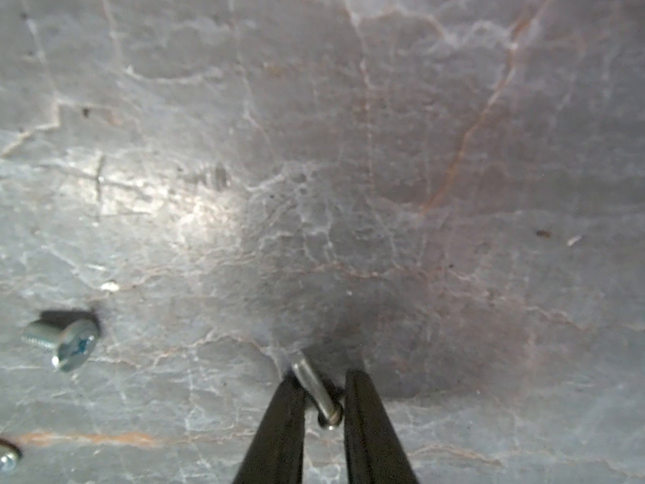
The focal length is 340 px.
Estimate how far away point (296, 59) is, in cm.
6.3
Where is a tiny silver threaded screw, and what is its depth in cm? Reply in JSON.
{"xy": [330, 409], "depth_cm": 9.5}
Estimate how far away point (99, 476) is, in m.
0.12
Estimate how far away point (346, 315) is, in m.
0.09
